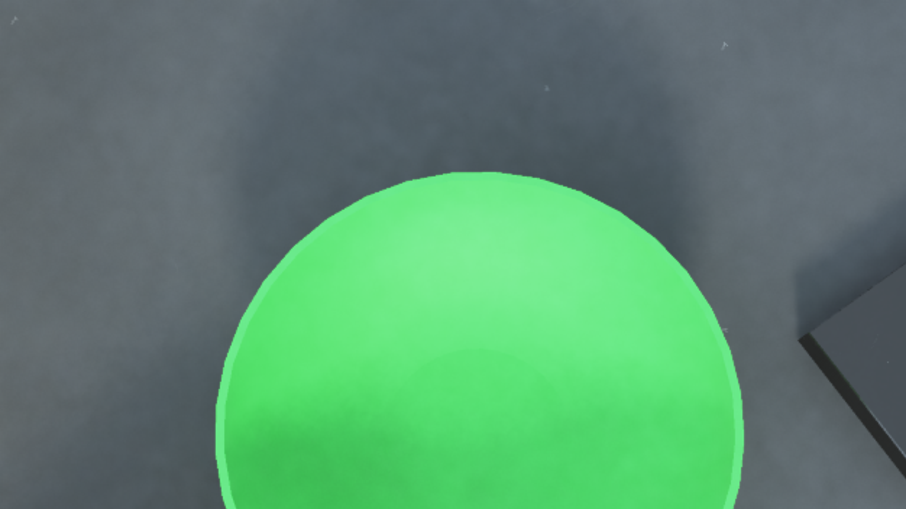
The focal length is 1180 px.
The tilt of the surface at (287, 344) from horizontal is 54 degrees.
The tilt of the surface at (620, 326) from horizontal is 42 degrees.
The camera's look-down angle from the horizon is 74 degrees.
